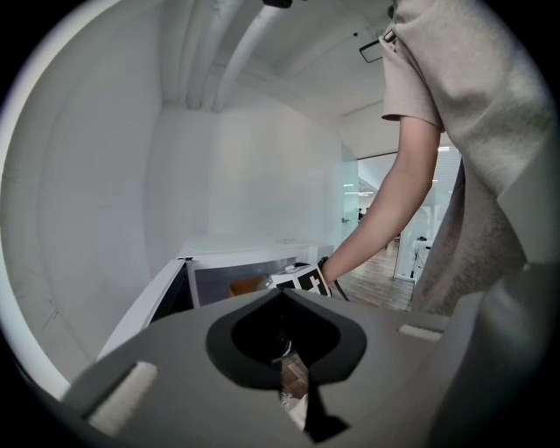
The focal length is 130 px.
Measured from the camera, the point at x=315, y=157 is 165 cm away.
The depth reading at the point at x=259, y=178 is 124 cm.
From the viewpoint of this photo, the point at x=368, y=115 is 191 cm away.
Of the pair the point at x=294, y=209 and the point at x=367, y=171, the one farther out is the point at x=367, y=171.
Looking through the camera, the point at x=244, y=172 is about 116 cm away.
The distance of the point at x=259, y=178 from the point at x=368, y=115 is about 274 cm.
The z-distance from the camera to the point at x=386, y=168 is 242 cm.
